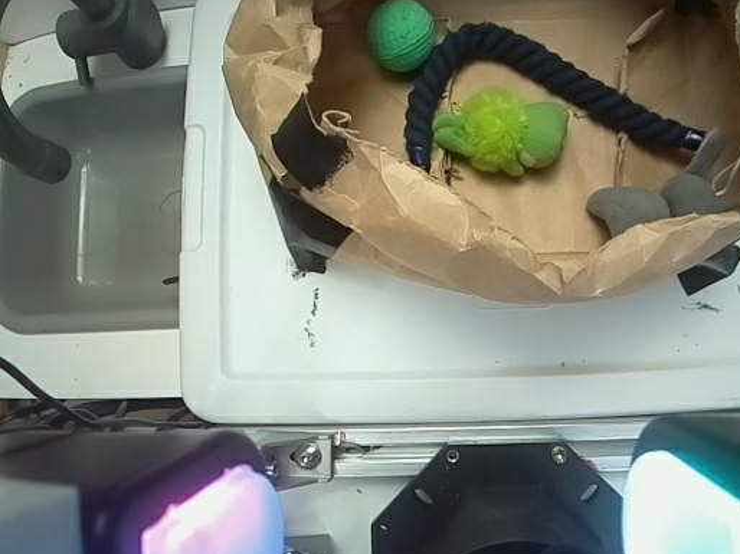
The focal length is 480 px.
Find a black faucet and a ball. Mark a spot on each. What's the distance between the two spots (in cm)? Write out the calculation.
Black faucet: at (87, 28), depth: about 29.0 cm
Ball: at (403, 33), depth: about 26.4 cm
Offset in the image plane: about 21.6 cm
Depth offset = 29.0 - 26.4 = 2.6 cm
Distance = sqrt(offset in the image plane^2 + depth offset^2) = sqrt(21.6^2 + 2.6^2) = 21.8 cm
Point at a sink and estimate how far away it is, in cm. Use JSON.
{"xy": [87, 213], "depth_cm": 37.0}
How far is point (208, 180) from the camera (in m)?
0.301
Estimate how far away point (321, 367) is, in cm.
29.0
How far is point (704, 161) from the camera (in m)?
0.249
